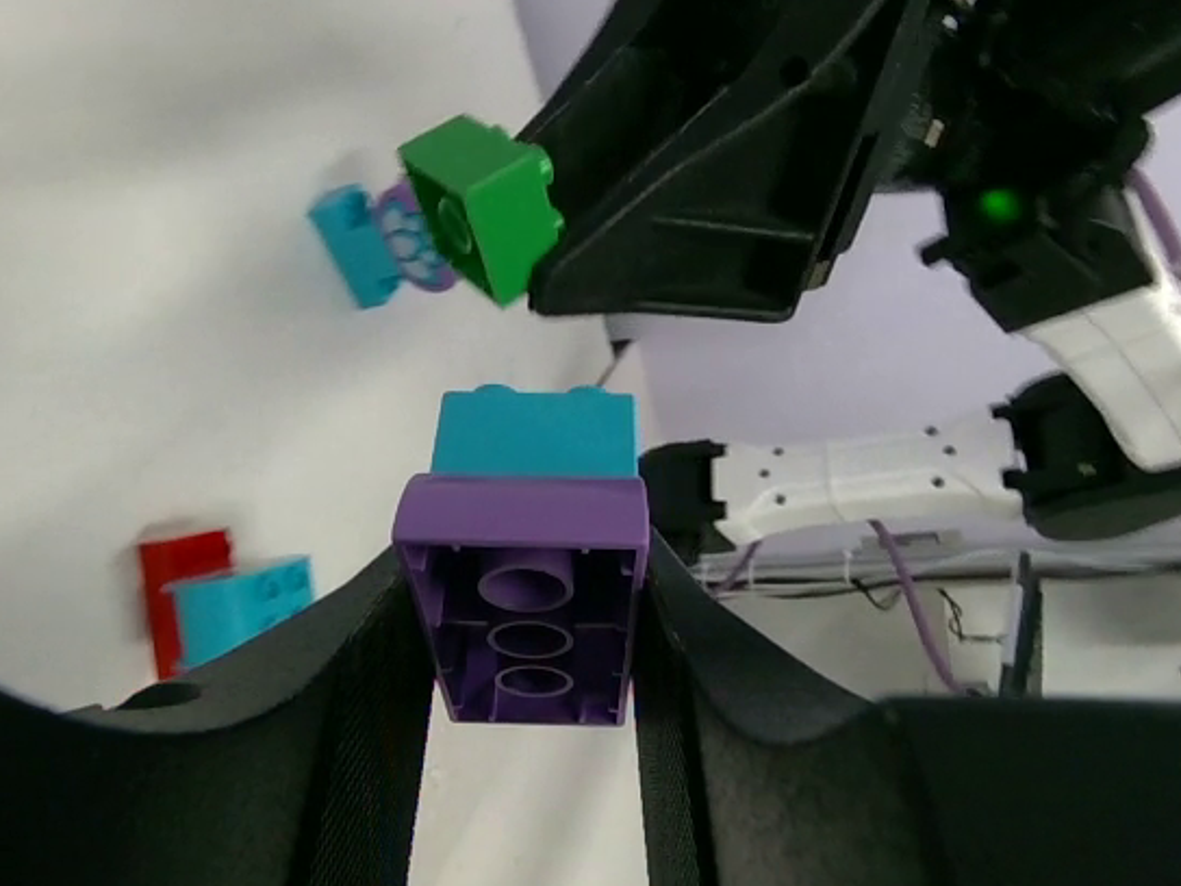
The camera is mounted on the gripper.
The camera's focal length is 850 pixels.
**In the horizontal range covered by the purple brick at (524, 567) and the red lego at (176, 557), is the purple brick at (524, 567) at the right or left end?**
Right.

**To correct an aim that landed on the purple brick at (524, 567) when the red lego at (176, 557) was the target, which way in the image should it move, left or right?**
Left.

**Towing the red lego at (176, 557) and the purple brick at (524, 567) away from the lens together, is the purple brick at (524, 567) the trailing one?**
Yes.

**In a NumPy image array indexed as img[row, col] with row 0 at the top, is the row index of the green brick at (476, 179) larger than that of the red lego at (176, 557)?**
No.

**Of the purple brick at (524, 567) and the green brick at (476, 179), is the purple brick at (524, 567) the one that isn't nearer the camera?**
No.

